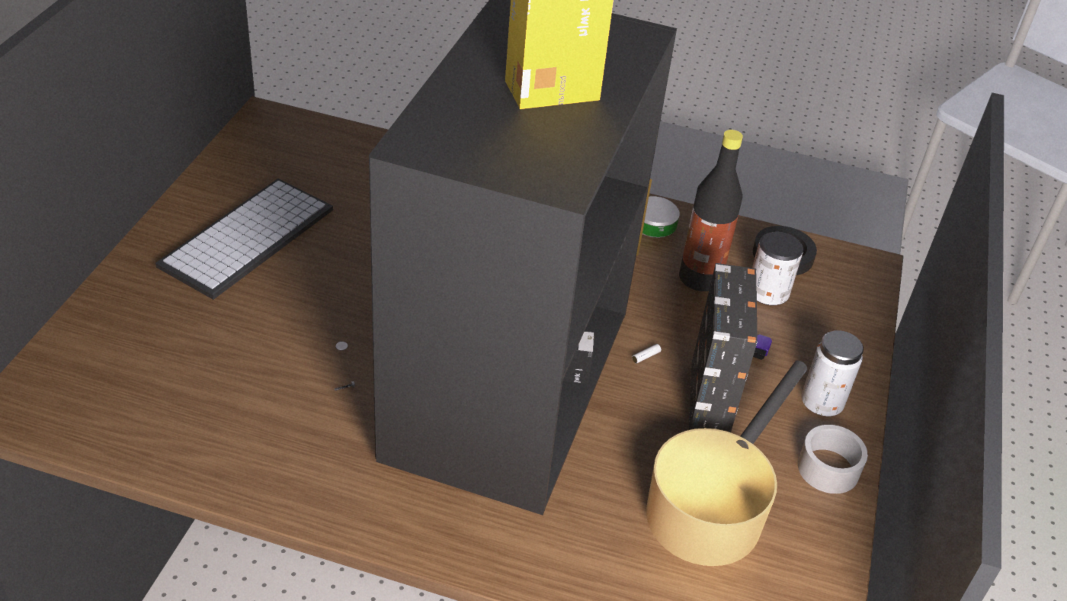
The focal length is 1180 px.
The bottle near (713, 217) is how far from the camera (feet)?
6.3
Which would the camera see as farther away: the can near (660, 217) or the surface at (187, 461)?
can near (660, 217)
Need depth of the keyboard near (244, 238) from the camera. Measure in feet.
6.7
